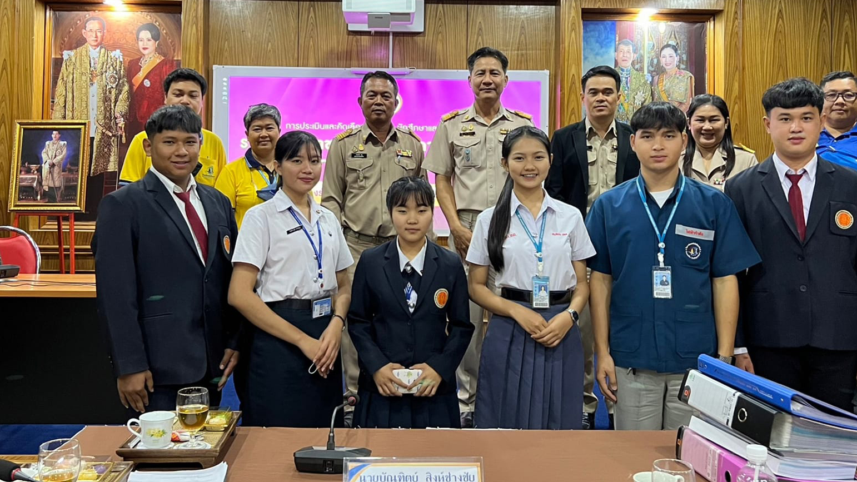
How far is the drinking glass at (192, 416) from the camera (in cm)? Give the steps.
Edge pixels: (192, 386), (192, 441)
Physical size parallel to the image plane: about 13.5 cm
Apparent size = 441 - 386 = 55 px
Focal length: about 690 px
Depth = focal length * physical size / apparent size = 690 * 13.5 / 55 = 169.4 cm
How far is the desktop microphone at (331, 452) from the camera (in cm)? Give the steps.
Edge pixels: (355, 398), (298, 471)
Physical size parallel to the image plane: about 20.9 cm
Apparent size = sqrt((355 - 298)^2 + (471 - 398)^2) = 93 px
Depth = focal length * physical size / apparent size = 690 * 20.9 / 93 = 155.1 cm
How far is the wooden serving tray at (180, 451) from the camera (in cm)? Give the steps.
Edge pixels: (116, 455), (238, 418)
Physical size parallel to the image plane: about 28.9 cm
Apparent size = sqrt((238 - 116)^2 + (455 - 418)^2) = 127 px
Depth = focal length * physical size / apparent size = 690 * 28.9 / 127 = 157.0 cm
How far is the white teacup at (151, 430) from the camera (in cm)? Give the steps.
Edge pixels: (126, 425), (173, 425)
Physical size parallel to the image plane: about 10.9 cm
Apparent size = 173 - 126 = 47 px
Depth = focal length * physical size / apparent size = 690 * 10.9 / 47 = 160.0 cm
